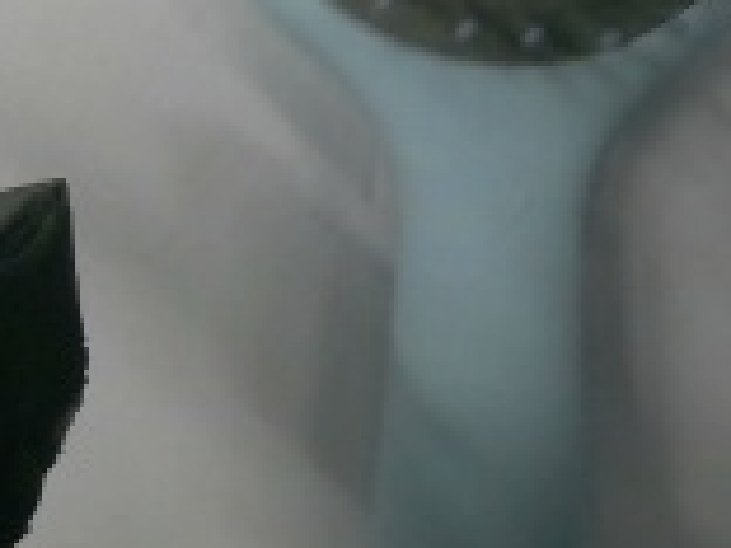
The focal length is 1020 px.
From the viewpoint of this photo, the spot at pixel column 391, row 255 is 12.9 cm away.
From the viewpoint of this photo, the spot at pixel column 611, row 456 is 13.1 cm away.
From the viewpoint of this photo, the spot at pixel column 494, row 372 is 10.6 cm away.
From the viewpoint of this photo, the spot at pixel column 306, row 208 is 12.9 cm away.
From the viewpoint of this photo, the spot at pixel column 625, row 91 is 10.0 cm away.
